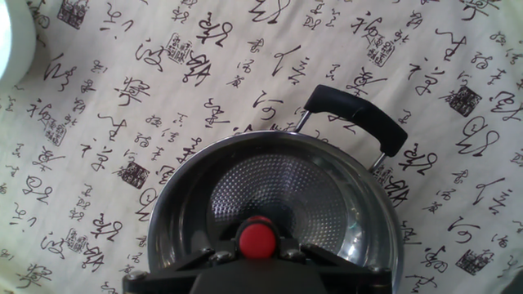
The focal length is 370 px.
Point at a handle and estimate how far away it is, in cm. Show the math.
Pixel: (329, 100)
Edges: (313, 92), (403, 143)
Size in the image = √((403 − 313)² + (143 − 92)²) = 103 px
True size ≈ 10.2 cm
Distance = focal length × true size ÷ size in the image = 370 × 10.2 ÷ 103 = 36.6 cm
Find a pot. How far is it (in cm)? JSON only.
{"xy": [274, 175], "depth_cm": 48.7}
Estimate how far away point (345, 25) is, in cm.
44.7
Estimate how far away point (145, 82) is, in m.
0.48
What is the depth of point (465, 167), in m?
0.47
